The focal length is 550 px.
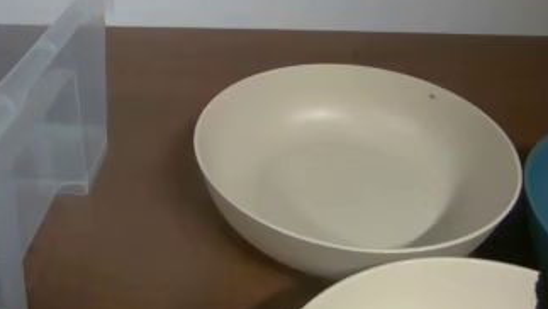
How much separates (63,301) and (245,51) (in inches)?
13.03

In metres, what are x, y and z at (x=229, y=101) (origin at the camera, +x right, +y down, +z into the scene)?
(-0.032, -0.039, 0.398)

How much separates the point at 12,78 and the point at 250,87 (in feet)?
0.690

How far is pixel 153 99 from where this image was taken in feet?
1.557

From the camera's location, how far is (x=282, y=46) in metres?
0.579

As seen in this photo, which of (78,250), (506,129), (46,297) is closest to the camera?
(46,297)

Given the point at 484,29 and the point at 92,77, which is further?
the point at 484,29

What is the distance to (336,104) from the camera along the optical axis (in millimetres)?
447

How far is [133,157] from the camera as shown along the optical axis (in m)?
0.407

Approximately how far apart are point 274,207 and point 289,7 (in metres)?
0.313

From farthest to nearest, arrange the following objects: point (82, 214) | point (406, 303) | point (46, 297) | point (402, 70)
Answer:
point (402, 70)
point (82, 214)
point (46, 297)
point (406, 303)

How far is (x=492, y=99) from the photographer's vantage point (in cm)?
50.9

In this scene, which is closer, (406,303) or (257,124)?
(406,303)

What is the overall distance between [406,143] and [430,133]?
19 mm

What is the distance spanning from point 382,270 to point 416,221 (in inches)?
4.08

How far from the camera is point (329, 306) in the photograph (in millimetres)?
262

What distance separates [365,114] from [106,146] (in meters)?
0.204

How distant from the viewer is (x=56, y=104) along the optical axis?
31.0 cm

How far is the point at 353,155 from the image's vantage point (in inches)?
16.59

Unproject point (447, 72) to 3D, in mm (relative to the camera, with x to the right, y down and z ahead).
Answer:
(171, -83, 549)

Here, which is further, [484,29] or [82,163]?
[484,29]

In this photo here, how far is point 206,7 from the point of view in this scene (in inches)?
23.82

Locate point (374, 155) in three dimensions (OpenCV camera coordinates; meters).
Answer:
(0.075, 0.000, 0.423)
